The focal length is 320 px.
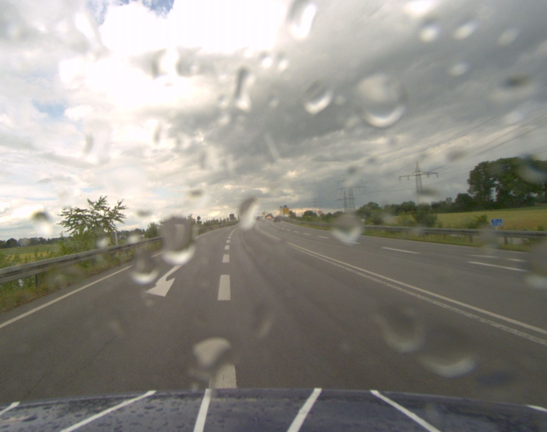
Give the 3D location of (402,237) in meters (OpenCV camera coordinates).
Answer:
(8.37, 1.52, 23.96)

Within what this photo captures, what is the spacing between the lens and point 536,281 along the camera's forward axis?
901cm

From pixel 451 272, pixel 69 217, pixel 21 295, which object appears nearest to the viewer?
pixel 21 295

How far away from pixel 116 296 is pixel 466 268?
10124 millimetres

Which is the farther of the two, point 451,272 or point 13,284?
point 451,272

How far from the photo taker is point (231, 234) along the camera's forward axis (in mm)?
36197

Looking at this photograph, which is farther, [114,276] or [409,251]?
[409,251]

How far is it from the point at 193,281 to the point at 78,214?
2133 centimetres

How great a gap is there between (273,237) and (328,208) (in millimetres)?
21902

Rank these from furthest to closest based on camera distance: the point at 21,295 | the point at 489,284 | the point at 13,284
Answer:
the point at 489,284 → the point at 21,295 → the point at 13,284

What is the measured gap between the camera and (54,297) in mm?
6885

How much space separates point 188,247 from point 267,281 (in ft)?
41.7

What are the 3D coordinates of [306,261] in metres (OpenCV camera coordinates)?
(1.16, 1.76, 12.88)

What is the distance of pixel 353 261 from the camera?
12.8 m

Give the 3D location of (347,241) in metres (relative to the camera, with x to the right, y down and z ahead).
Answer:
(4.61, 1.74, 22.71)

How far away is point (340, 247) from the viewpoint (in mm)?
18571

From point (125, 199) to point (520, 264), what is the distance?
89.2ft

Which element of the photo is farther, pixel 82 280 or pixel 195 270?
pixel 195 270

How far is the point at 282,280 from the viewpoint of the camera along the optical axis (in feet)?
29.2

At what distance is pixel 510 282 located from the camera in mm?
8844

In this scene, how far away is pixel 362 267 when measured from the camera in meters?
11.3

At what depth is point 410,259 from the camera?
43.2 ft

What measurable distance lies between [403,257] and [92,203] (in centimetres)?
2580
